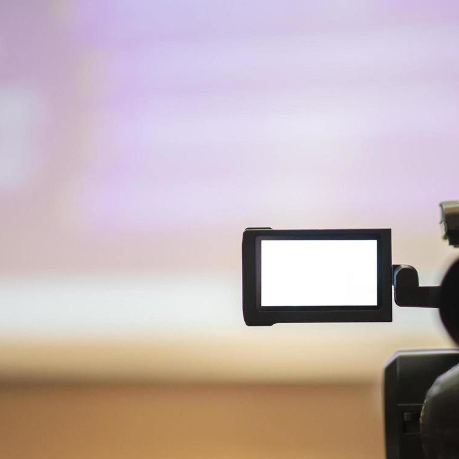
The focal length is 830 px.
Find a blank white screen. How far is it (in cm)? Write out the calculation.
Location: (318, 272)
Edges: (260, 272), (377, 273)
Span in pixels = √((377 - 260)² + (273 - 272)²) = 117 px
Actual span ≈ 7.2 cm
Distance = focal length · actual span / span in pixels = 830 · 7.2 / 117 = 51.1 cm
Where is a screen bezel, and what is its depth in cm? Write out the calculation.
Location: (312, 311)
Edges: (244, 277), (391, 279)
Span in pixels = √((391 - 244)² + (279 - 277)²) = 147 px
Actual span ≈ 9.1 cm
Distance = focal length · actual span / span in pixels = 830 · 9.1 / 147 = 51.4 cm
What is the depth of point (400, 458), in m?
0.521
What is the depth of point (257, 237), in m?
0.511
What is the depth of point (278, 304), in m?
0.517
